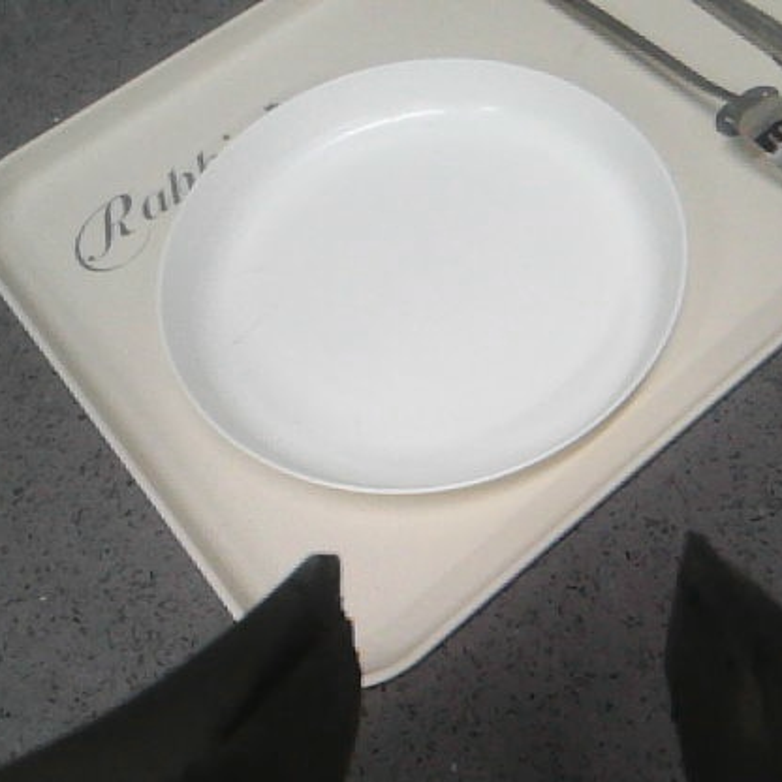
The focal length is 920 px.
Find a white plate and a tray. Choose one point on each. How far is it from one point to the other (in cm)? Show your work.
White plate: at (425, 273), depth ≈ 33.8 cm
Tray: at (64, 220), depth ≈ 36.8 cm
Offset in the image plane ≈ 14.8 cm
Depth offset = 36.8 - 33.8 = 3.0 cm
Distance = √(offset in the image plane² + depth offset²) = √(14.8² + 3.0²) = 15.1 cm
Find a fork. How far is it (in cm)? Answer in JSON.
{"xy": [758, 117], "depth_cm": 34.9}
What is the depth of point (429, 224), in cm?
34.9
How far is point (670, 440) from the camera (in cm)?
30.1
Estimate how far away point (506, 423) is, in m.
0.307
